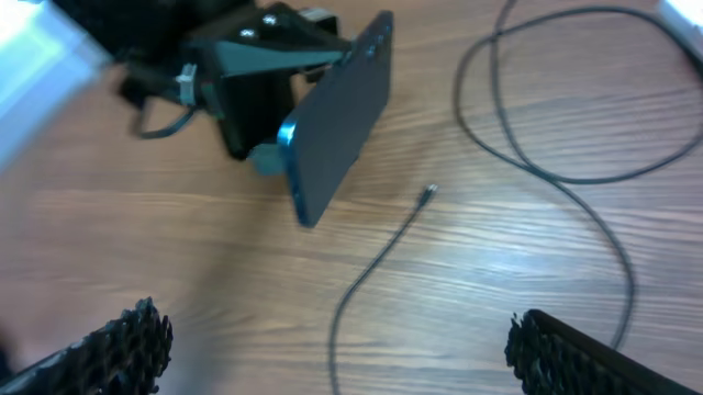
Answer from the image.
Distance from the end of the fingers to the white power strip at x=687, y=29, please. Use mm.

~449mm

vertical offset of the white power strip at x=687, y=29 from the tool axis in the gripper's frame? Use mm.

76mm up

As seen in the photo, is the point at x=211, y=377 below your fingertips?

yes

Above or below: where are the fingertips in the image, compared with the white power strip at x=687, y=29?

below

